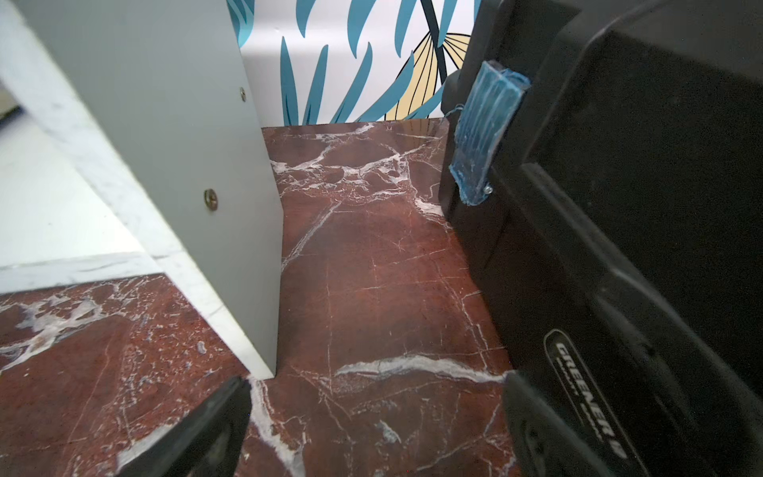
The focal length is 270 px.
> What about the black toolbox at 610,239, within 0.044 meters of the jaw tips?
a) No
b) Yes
a
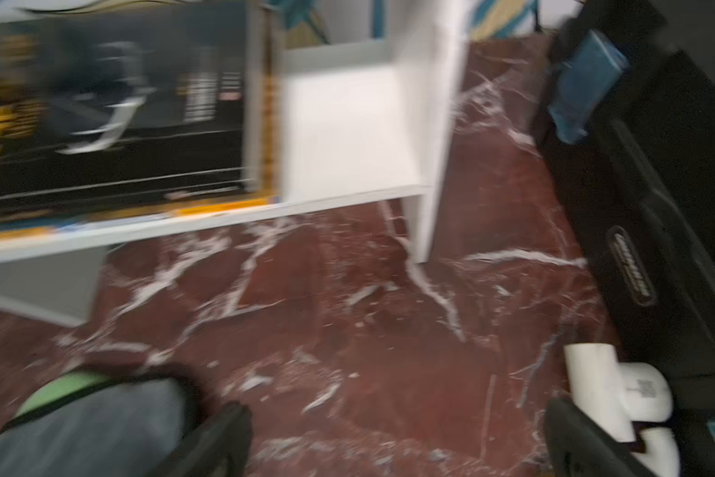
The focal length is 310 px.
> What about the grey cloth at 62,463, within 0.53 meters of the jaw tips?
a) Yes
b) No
a
